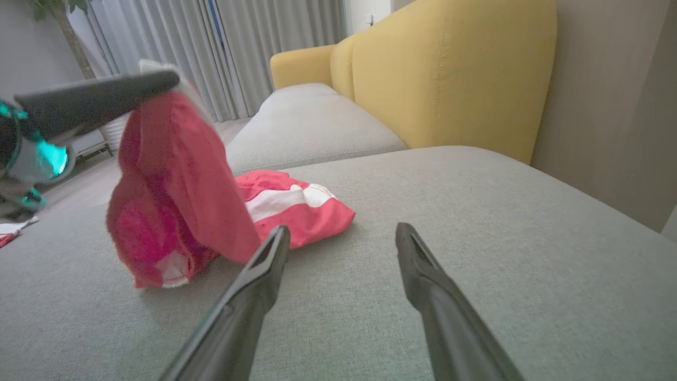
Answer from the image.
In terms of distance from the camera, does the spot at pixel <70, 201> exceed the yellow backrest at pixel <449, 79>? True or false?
True.

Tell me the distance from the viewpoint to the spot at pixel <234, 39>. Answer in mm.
3162

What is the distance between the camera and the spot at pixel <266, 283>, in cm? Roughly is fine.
8

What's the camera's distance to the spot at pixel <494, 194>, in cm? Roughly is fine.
33

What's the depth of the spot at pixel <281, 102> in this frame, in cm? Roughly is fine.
142

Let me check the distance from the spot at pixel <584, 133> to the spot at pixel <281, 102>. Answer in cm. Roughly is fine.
129

